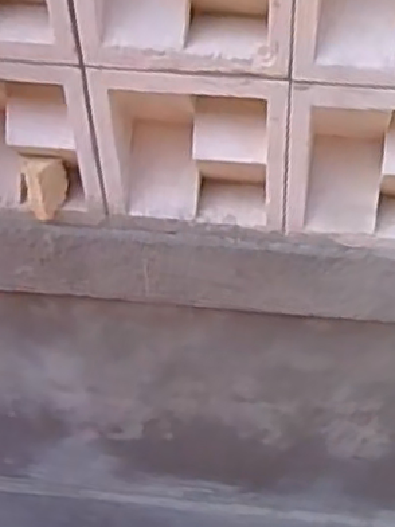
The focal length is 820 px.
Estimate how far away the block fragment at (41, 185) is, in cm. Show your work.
Edges: (44, 157), (44, 222)
Actual size ≈ 7.2 cm
Size in pixels = 222 - 157 = 65 px
Depth = focal length × actual size / size in pixels = 820 × 7.2 / 65 = 90.8 cm
